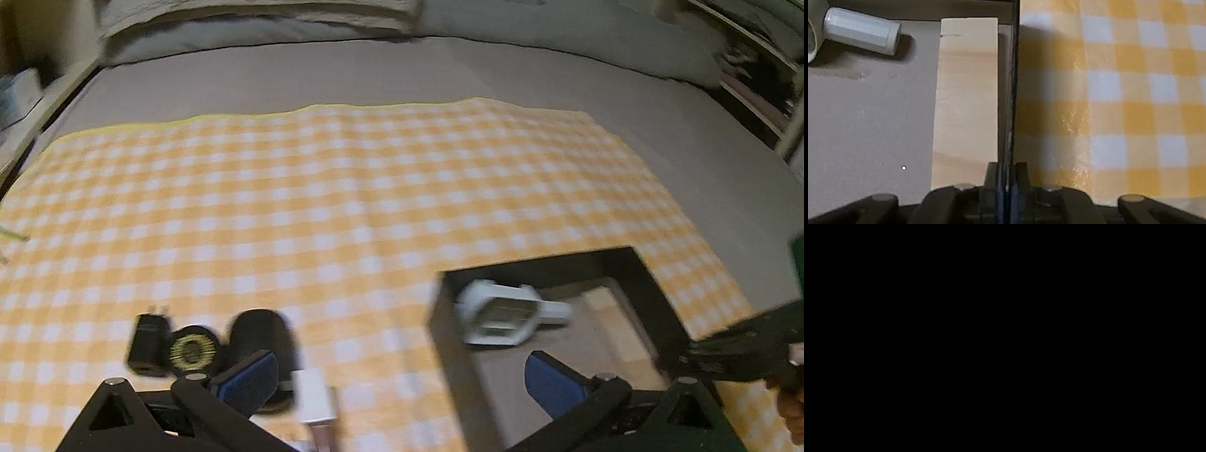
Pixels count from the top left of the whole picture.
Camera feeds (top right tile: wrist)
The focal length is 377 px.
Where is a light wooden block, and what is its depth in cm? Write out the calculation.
Location: (967, 100)
Edges: (935, 101), (998, 103)
Apparent size = √((998 - 935)² + (103 - 101)²) = 63 px
Real size ≈ 3.2 cm
Distance = focal length · real size / apparent size = 377 · 3.2 / 63 = 19.1 cm
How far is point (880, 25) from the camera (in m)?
0.204
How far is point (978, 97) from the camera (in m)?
0.192
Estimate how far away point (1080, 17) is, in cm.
23.5
